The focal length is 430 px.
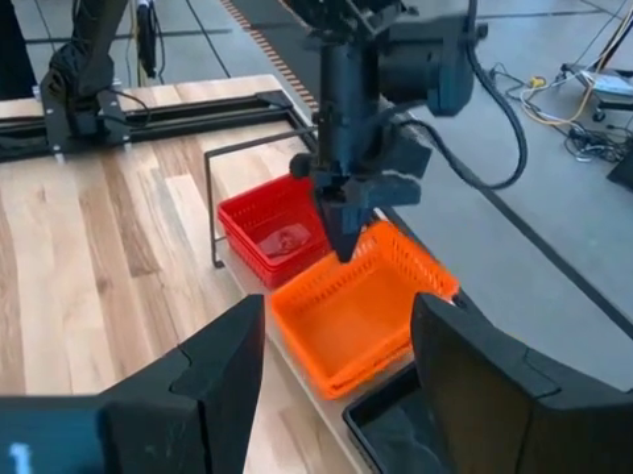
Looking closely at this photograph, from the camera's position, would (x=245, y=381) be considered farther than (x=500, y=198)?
No

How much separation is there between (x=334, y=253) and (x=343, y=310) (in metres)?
0.069

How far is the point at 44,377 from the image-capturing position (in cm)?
45.4

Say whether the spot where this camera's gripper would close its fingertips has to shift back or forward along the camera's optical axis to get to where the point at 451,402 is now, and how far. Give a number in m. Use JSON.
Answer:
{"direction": "back", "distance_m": 0.022}

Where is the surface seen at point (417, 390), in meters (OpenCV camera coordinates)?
(0.111, 0.169, 0.474)

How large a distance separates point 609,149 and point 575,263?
3.806ft

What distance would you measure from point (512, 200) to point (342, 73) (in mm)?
2120

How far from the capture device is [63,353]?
475 mm

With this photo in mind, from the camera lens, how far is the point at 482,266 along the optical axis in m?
1.887

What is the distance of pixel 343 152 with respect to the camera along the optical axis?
39.6 cm

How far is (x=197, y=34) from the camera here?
2.871 meters

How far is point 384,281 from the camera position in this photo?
1.643 feet

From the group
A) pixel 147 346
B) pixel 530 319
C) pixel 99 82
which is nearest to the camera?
pixel 147 346

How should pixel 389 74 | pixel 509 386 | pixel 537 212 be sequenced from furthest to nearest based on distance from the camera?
pixel 537 212
pixel 389 74
pixel 509 386

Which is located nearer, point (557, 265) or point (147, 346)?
point (147, 346)

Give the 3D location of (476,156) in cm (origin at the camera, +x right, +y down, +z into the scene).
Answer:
(91.2, -46.2, 247.9)

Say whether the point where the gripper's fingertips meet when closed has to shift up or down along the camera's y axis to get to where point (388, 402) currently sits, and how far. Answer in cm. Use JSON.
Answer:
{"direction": "down", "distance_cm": 15.3}

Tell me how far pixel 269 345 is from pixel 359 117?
0.296 meters

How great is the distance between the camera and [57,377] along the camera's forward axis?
1.498 ft

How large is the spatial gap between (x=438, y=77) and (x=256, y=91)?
25.49 inches

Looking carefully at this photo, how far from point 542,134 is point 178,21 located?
8.381ft

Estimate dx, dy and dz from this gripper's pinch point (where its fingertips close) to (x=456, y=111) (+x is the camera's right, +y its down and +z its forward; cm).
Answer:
(10.6, -12.0, 23.8)

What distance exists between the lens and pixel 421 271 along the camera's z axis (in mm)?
471

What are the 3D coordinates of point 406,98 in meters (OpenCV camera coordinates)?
(0.076, -0.117, 0.364)

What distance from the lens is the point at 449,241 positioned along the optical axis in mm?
1963

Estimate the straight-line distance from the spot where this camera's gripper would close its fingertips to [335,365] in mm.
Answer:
353

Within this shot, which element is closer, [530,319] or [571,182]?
[530,319]
